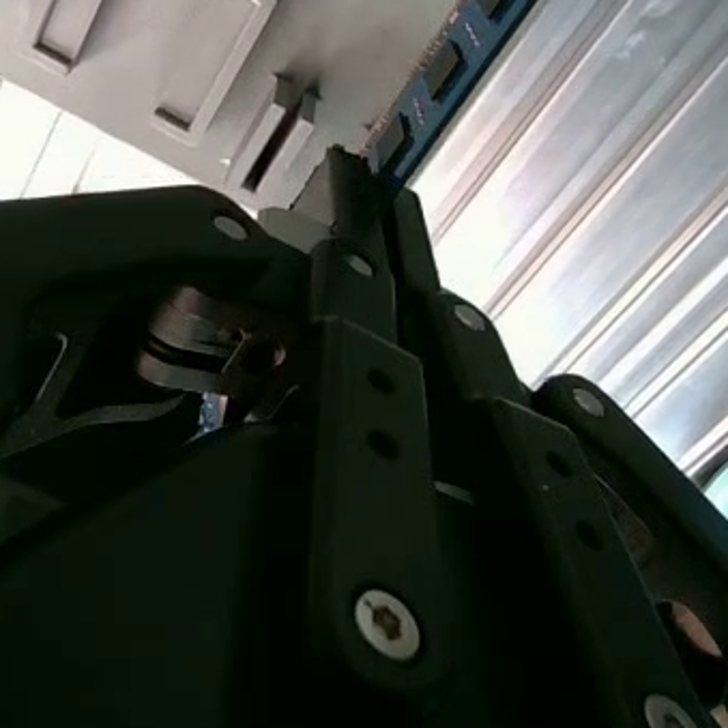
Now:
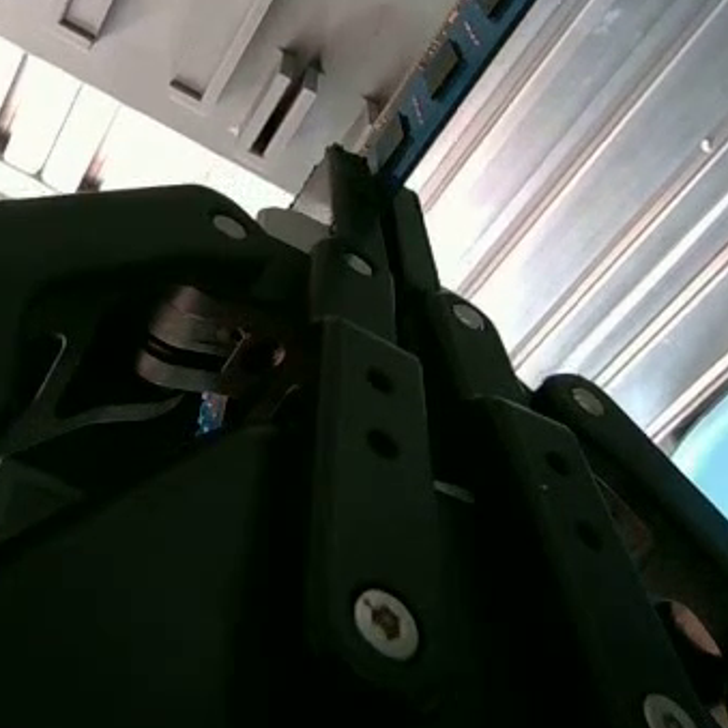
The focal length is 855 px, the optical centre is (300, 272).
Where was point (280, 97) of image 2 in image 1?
[274, 128]
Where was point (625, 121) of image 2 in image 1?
[648, 151]
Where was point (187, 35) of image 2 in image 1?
[174, 59]
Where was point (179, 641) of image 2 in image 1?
on the gripper
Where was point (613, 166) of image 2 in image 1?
[634, 199]
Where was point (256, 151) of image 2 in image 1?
[249, 185]
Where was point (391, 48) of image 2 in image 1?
[395, 74]
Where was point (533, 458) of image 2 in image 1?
on the gripper
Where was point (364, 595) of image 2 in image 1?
on the gripper
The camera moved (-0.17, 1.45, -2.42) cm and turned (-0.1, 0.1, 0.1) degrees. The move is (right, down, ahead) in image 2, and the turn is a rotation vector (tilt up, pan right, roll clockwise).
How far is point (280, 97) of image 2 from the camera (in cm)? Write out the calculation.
In image 1: (274, 128)
Lens distortion: small
With the camera's turn undone = (274, 128) rotated by (0.1, -0.1, -0.1) degrees = (272, 127)
Shift in y = 127 - 97 = 30 px
Pixels from centre = 127 - 272 = -145 px
Depth = (focal length × move down - pixels from centre × move ahead) / shift = (855 × 1.45 - (-145) × (-2.42)) / 30 = (1239.75 - 350.9) / 30 = 888.85 / 30 = 29.6 cm
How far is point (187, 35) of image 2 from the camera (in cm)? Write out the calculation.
In image 1: (174, 59)
Lens distortion: small
With the camera's turn undone = (174, 59) rotated by (0.1, -0.1, -0.1) degrees = (172, 58)
Shift in y = 58 - 35 = 23 px
Pixels from centre = 58 - 272 = -214 px
Depth = (focal length × move down - pixels from centre × move ahead) / shift = (855 × 1.45 - (-214) × (-2.42)) / 23 = (1239.75 - 517.88) / 23 = 721.87 / 23 = 31.4 cm
